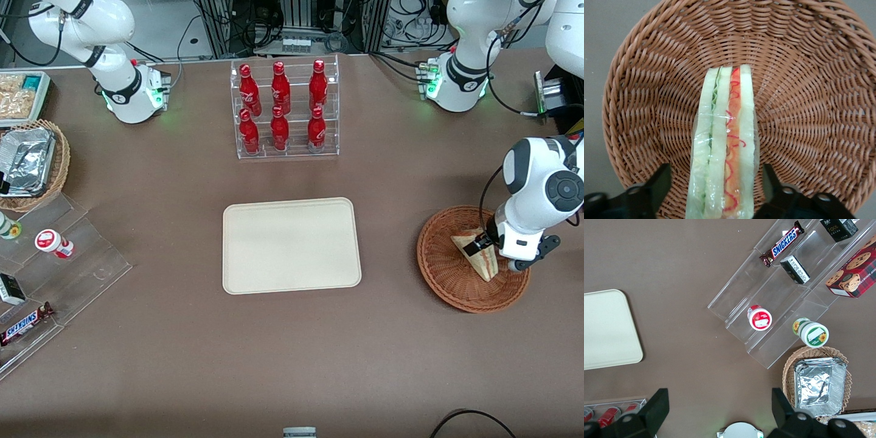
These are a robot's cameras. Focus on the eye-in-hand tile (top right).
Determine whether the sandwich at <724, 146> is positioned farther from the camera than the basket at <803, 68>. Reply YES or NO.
NO

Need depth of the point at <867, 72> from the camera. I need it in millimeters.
163 mm

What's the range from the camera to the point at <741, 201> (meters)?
0.124 m

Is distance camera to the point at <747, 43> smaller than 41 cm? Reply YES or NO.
YES

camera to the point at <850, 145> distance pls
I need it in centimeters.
19.9 cm

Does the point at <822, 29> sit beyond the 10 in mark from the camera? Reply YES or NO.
NO

